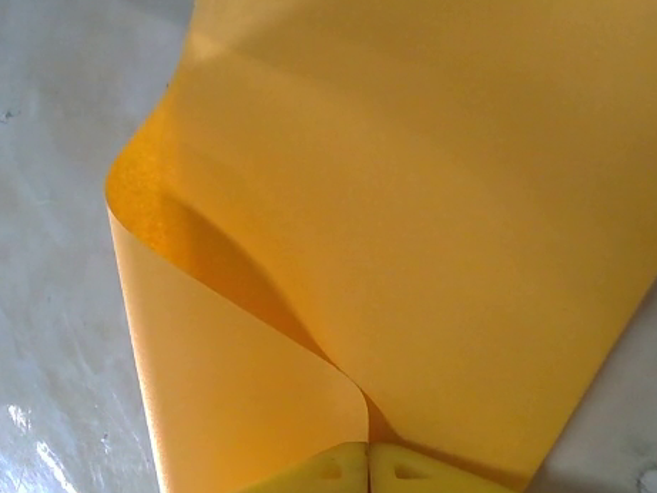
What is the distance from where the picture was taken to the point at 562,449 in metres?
0.08

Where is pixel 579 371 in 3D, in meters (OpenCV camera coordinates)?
(0.034, 0.017, 0.074)

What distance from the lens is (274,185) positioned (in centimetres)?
10.2

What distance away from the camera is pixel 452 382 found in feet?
0.27

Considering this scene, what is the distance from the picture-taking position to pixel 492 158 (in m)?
0.08

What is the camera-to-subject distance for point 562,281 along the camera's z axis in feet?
0.24

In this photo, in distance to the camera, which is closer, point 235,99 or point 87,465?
point 235,99

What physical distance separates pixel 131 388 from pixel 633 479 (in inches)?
4.23

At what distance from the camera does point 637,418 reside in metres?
0.07

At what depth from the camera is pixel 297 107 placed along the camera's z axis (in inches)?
3.85

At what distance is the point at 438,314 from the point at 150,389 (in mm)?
71

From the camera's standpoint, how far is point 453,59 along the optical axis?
0.270 feet

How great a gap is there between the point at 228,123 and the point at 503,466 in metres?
0.08

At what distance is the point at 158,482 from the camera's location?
13.0 centimetres

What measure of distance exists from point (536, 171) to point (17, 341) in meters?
0.15

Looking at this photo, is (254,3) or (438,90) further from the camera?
(254,3)

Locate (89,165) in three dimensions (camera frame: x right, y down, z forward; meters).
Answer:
(-0.058, -0.020, 0.140)

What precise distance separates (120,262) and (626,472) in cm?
10.9

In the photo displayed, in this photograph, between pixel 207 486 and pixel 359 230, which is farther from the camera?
pixel 207 486

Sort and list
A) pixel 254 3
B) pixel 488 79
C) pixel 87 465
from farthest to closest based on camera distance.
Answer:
pixel 87 465
pixel 254 3
pixel 488 79

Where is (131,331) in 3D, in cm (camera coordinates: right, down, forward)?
(-4.5, 1.9, 13.0)

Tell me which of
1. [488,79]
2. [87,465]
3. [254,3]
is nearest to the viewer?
[488,79]

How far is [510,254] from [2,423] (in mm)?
166
